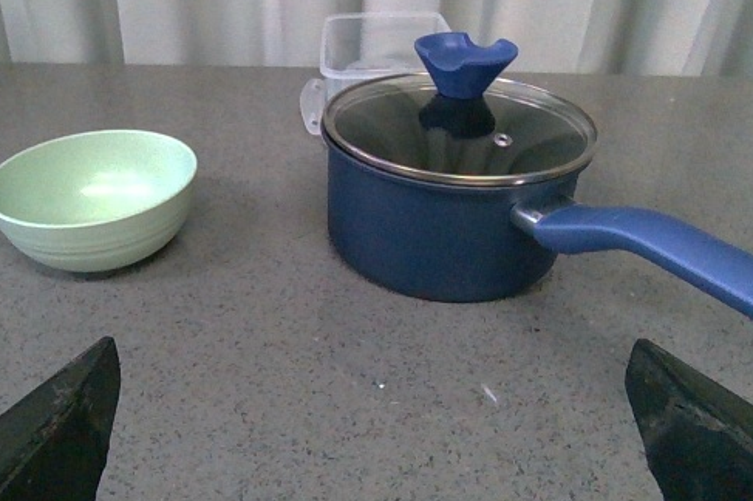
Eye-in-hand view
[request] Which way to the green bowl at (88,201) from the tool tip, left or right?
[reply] left
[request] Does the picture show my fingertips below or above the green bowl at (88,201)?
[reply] below
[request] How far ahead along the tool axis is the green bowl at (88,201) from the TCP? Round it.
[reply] 32 cm
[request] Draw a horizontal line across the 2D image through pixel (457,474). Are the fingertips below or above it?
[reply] above
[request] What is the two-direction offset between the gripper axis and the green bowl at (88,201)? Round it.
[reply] 17 cm to the left / 15 cm down
